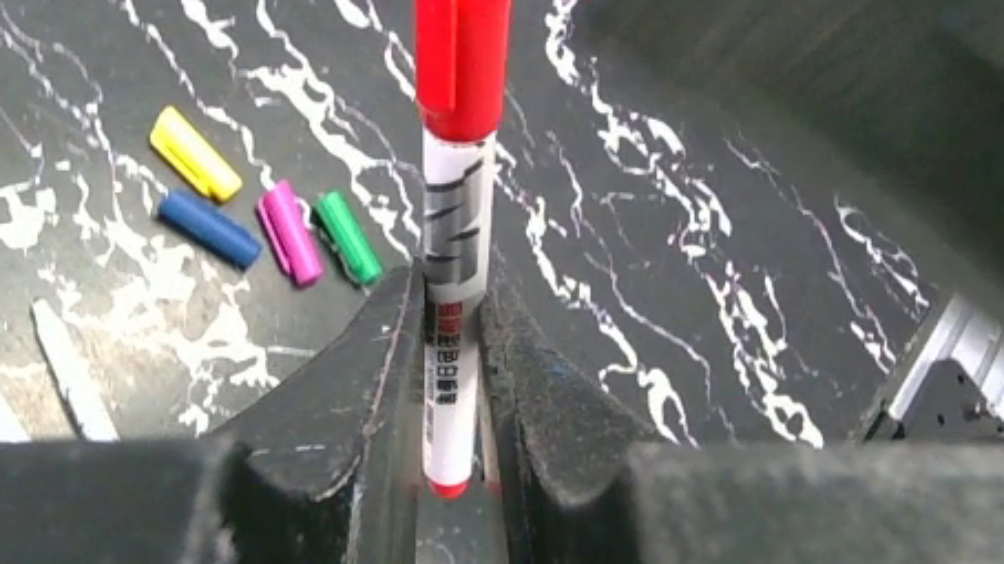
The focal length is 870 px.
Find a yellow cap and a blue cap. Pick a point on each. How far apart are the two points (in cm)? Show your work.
Yellow cap: pixel (175, 138), depth ≈ 34.0 cm
Blue cap: pixel (184, 211), depth ≈ 33.1 cm
Gap across the image ≈ 2.9 cm
Depth gap = 34.0 − 33.1 = 0.9 cm
Total distance = √(gap across the image² + depth gap²) = √(2.9² + 0.9²) = 3.0 cm
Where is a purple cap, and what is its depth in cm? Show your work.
Location: (279, 206)
Opposite edges: (271, 190), (309, 284)
Span in pixels = √((309 − 271)² + (284 − 190)²) = 101 px
Physical span ≈ 4.1 cm
Depth = focal length × physical span / span in pixels = 870 × 4.1 / 101 = 35.3 cm
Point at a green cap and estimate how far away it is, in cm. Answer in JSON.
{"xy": [341, 233], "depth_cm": 36.0}
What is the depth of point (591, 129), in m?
0.469
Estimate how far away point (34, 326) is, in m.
0.298
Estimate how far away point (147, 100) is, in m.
0.351
